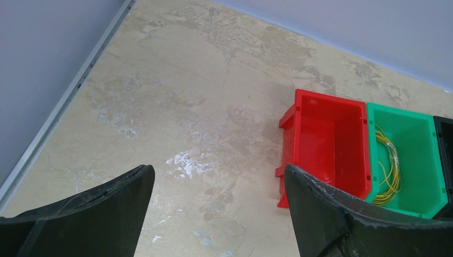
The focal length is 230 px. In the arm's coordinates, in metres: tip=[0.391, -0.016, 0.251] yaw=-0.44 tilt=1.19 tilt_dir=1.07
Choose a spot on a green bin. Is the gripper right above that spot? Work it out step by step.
Green bin: pixel (420, 199)
Where the gripper would land: (203, 197)
Gap right in the picture ≈ 0.348 m
Gap up in the picture ≈ -0.003 m
Picture right, in the arm's axes = (cos(yaw), sin(yaw)) = (cos(-0.44), sin(-0.44)) = (0.905, -0.426)
Picture up, in the arm's axes = (-sin(yaw), cos(yaw)) = (0.426, 0.905)
Move = gap right · picture right + gap up · picture up = 0.348 · (0.905, -0.426) + (-0.003) · (0.426, 0.905) = (0.314, -0.151) m
New position = tip + move = (0.391, -0.016) + (0.314, -0.151) = (0.705, -0.167) m
Length of the move = √(0.314² + (-0.151)²) = 0.348 m
Lined up (within 0.02 m)? 0.348 ≥ 0.02, so no
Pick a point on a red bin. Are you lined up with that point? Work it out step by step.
Red bin: pixel (323, 122)
Where the gripper would land: (203, 197)
Gap right in the picture ≈ 0.219 m
Gap up in the picture ≈ 0.138 m
Picture right, in the arm's axes = (cos(yaw), sin(yaw)) = (cos(-0.44), sin(-0.44)) = (0.905, -0.426)
Picture up, in the arm's axes = (-sin(yaw), cos(yaw)) = (0.426, 0.905)
Move = gap right · picture right + gap up · picture up = 0.219 · (0.905, -0.426) + 0.138 · (0.426, 0.905) = (0.257, 0.032) m
New position = tip + move = (0.391, -0.016) + (0.257, 0.032) = (0.648, 0.016) m
Length of the move = √(0.257² + 0.032²) = 0.259 m
Lined up (within 0.02 m)? 0.259 ≥ 0.02, so no
